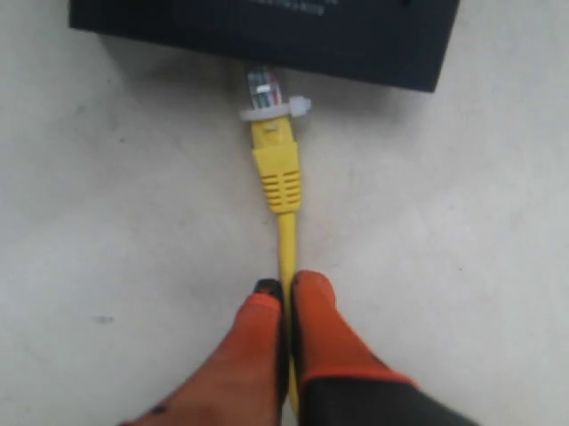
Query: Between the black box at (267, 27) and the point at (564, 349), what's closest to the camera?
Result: the black box at (267, 27)
